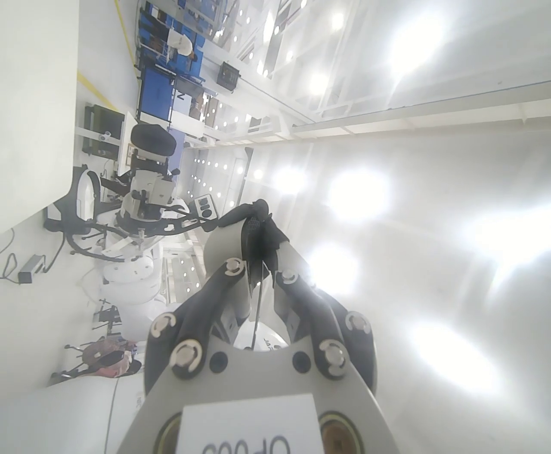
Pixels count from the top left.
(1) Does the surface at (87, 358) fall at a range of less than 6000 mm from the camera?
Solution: Yes.
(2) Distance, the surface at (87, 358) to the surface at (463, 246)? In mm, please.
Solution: 5346
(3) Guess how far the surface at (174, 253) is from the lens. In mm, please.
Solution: 6287
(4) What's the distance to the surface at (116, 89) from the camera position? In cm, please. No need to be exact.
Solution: 366
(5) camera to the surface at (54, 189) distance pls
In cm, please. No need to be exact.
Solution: 53
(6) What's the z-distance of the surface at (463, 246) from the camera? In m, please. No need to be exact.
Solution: 2.52
